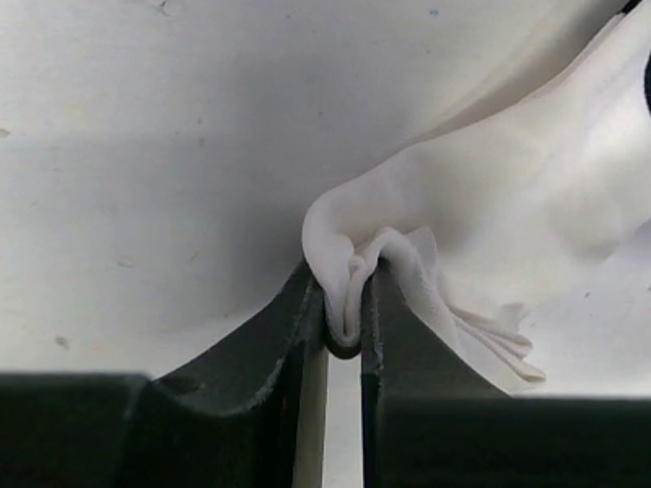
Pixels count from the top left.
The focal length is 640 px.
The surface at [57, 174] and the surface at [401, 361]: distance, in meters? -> roughly 0.076 meters
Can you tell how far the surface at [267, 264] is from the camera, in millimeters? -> 151 millimeters.
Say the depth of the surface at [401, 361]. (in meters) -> Approximately 0.086 meters.
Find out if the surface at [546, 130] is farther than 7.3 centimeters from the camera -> yes
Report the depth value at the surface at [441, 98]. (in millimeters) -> 140 millimeters or so.
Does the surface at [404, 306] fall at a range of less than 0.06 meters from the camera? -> no
